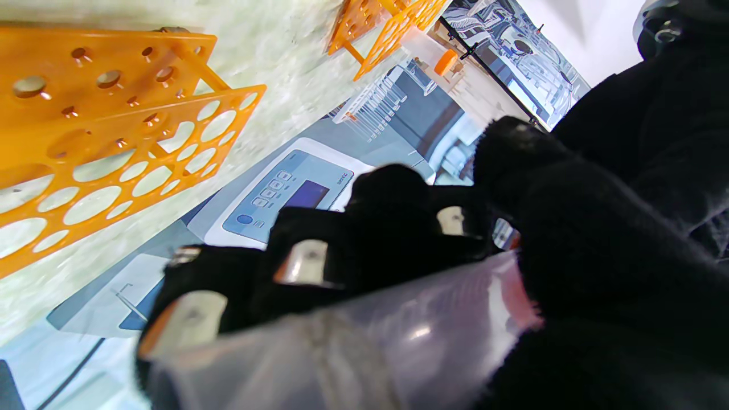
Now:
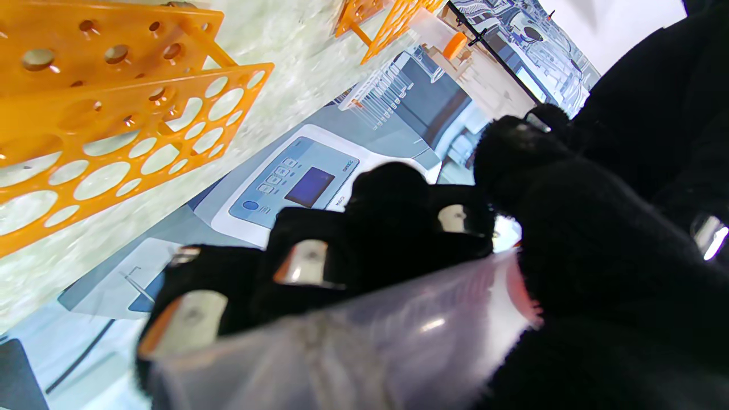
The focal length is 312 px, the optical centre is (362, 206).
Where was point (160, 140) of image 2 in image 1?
[152, 163]
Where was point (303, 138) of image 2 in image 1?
[298, 151]
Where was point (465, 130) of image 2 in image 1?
[458, 141]
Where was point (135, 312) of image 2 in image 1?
[126, 330]
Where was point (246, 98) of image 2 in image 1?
[239, 119]
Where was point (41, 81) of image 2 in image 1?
[32, 108]
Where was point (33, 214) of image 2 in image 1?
[22, 240]
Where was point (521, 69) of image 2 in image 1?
[512, 82]
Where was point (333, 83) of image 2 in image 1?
[327, 98]
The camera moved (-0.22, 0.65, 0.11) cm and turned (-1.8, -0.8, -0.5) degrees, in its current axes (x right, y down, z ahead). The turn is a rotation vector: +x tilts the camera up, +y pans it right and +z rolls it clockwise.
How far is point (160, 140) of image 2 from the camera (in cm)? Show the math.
Match in image 1: (152, 163)
Lens distortion: small
Corrected for the turn = (152, 163) rotated by (1.8, 0.8, 0.5) degrees = (158, 152)
Disparity in y = 152 − 140 = 12 px
Pixels from centre = 152 − 206 = -54 px
Depth = (focal length × move down − pixels from centre × move ahead) ÷ disparity = (312 × 0.65 − (-54) × 0.11) ÷ 12 = (202.8 − (-5.94)) ÷ 12 = 208.74 ÷ 12 = 17.4 cm
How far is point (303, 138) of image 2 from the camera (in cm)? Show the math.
Match in image 1: (298, 151)
Lens distortion: small
Corrected for the turn = (298, 151) rotated by (1.8, 0.8, 0.5) degrees = (303, 140)
Disparity in y = 140 − 138 = 2 px, too small to triangulate
Estimated depth ≈ 83.8 cm
